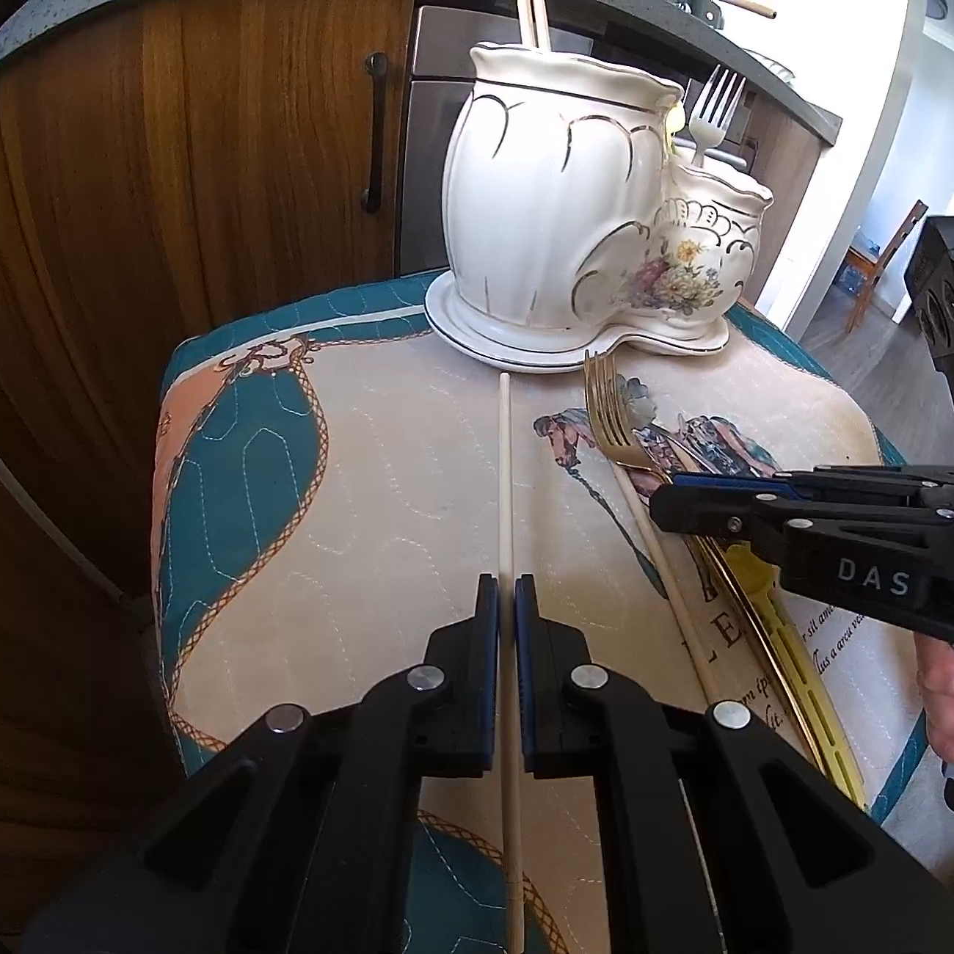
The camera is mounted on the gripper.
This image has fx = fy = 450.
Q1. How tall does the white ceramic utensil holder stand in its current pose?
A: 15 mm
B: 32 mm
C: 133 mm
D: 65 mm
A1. C

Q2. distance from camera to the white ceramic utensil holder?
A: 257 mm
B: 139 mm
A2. B

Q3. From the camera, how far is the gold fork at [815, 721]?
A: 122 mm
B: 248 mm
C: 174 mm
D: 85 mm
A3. A

